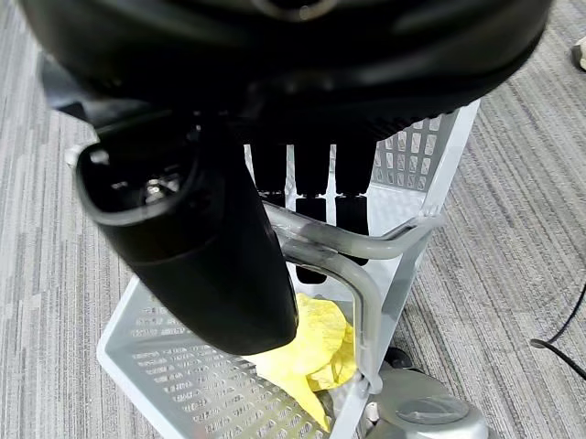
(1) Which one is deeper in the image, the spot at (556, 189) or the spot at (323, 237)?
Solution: The spot at (556, 189)
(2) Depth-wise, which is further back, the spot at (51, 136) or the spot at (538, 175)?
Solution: The spot at (51, 136)
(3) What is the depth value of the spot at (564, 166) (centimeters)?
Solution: 55.5 cm
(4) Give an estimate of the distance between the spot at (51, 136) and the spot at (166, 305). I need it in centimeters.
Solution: 152.5 cm
